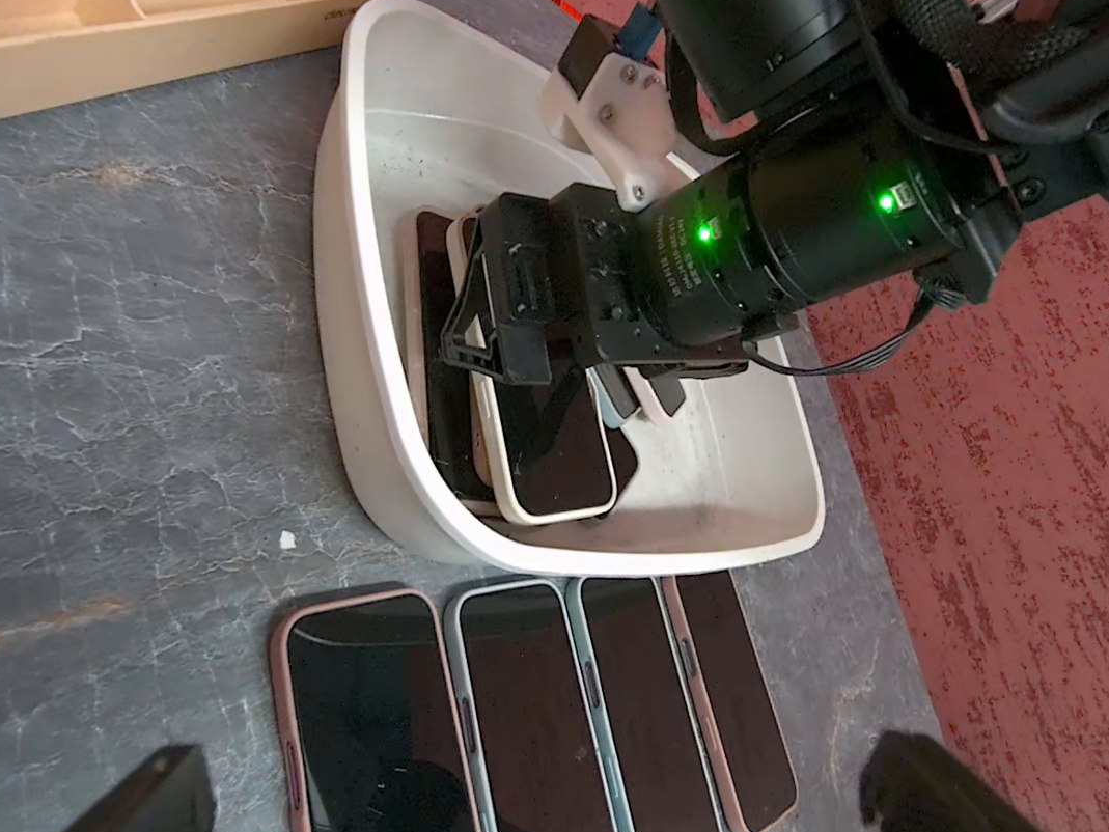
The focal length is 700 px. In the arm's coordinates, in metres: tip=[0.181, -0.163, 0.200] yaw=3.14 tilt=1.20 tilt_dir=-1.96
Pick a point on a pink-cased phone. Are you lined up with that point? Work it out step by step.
Pink-cased phone: pixel (293, 618)
Spot straight below the gripper: (110, 824)
Error right in the image ≈ 0.043 m
Error up in the image ≈ 0.064 m
Image right, in the arm's axes = (cos(yaw), sin(yaw)) = (cos(3.14), sin(3.14)) = (-1.000, 0.002)
Image up, in the arm's axes = (-sin(yaw), cos(yaw)) = (-0.002, -1.000)
Move = error right × image right + error up × image up = 0.043 × (-1.000, 0.002) + 0.064 × (-0.002, -1.000) = (-0.043, -0.064) m
New position = tip + move = (0.181, -0.163) + (-0.043, -0.064) = (0.138, -0.227) m
Length of the move = √((-0.043)² + (-0.064)²) = 0.077 m
Lined up (within 0.02 m)? 0.077 ≥ 0.02, so no
